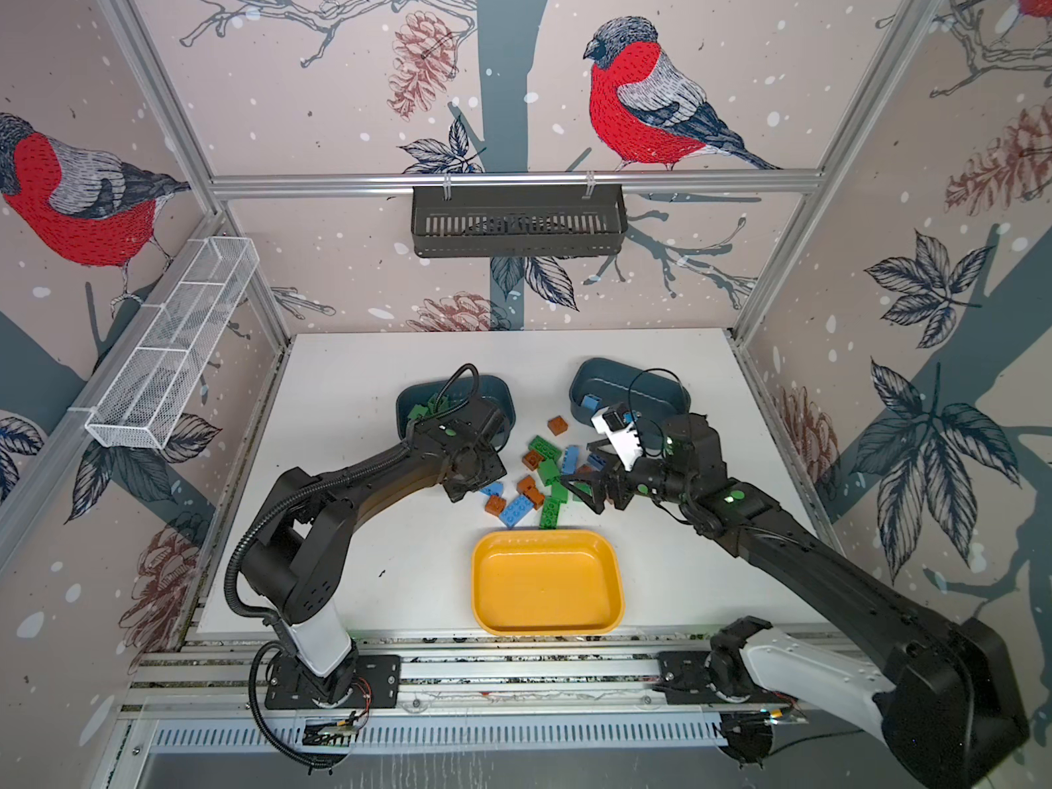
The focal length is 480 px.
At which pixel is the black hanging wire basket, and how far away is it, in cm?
(484, 221), 110.0 cm
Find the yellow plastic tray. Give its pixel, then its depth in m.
(526, 582), 0.845 m
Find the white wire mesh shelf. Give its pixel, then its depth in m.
(148, 393), 0.731 m
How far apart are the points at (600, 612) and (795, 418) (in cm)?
63.5
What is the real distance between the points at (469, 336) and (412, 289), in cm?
19.2
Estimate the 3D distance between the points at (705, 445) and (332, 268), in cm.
90.2
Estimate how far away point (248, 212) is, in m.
1.03
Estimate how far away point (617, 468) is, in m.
0.69
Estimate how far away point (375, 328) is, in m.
1.29
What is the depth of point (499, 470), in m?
0.82
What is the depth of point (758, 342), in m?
1.25
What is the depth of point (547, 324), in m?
1.28
